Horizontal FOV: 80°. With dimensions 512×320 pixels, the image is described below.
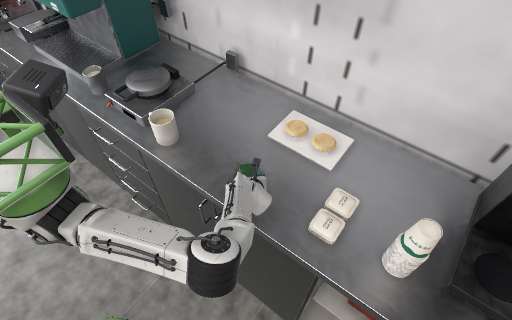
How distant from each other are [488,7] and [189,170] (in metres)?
1.03

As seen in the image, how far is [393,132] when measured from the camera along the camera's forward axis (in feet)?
4.00

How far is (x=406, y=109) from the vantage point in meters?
1.12

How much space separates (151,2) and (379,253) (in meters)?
1.61

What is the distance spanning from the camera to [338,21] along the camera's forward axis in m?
1.07

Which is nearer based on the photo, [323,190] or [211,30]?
[323,190]

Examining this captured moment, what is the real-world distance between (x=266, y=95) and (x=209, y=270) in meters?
1.05

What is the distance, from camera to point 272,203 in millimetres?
1063

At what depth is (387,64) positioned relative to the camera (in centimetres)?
106.2

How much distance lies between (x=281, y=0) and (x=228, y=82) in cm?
47.1

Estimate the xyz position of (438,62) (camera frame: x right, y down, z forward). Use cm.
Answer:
(57.5, -30.7, 95.7)

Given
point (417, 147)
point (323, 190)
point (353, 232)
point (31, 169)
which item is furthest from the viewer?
point (417, 147)

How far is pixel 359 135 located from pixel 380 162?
15.4 centimetres

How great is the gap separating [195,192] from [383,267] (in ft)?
2.38

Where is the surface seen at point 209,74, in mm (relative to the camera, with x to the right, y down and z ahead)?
(-237, -435, 1545)

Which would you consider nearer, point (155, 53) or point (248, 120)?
point (248, 120)

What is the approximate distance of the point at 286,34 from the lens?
4.088 feet

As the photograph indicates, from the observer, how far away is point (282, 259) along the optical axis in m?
1.08

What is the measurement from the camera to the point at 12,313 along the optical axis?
171.8 centimetres

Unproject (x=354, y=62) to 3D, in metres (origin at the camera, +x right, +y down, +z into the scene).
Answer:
(0.369, -0.365, 1.135)

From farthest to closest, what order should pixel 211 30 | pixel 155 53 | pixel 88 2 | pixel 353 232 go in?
pixel 155 53
pixel 211 30
pixel 88 2
pixel 353 232

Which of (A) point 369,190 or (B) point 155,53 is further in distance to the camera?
(B) point 155,53

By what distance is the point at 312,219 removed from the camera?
3.360ft
